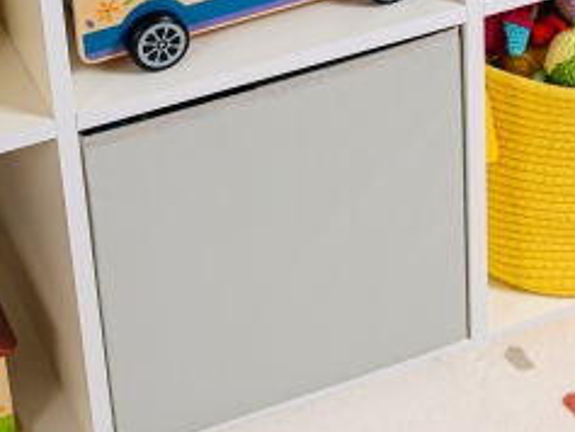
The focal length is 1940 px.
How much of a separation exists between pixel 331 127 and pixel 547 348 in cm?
34

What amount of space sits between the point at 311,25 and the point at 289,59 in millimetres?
48

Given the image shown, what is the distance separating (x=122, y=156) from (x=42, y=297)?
0.27 metres

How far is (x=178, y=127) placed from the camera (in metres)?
1.52

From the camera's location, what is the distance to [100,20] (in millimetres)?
1490

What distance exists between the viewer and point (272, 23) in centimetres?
157

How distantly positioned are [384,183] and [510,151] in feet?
0.49

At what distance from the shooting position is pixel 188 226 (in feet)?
5.17

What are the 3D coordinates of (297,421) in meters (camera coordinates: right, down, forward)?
(0.01, 0.18, 1.72)

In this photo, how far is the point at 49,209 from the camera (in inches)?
62.6

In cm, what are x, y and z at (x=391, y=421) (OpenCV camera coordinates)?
(9, 18, 171)

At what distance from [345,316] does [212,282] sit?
0.14 metres

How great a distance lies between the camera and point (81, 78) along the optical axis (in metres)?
1.53

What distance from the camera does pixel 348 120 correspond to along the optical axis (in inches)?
62.3

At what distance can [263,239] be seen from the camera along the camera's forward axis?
161 centimetres

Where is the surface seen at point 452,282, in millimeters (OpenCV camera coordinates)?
(147, 60, 1736)

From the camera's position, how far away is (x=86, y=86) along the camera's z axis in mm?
1522

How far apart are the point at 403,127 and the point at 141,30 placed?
25 cm
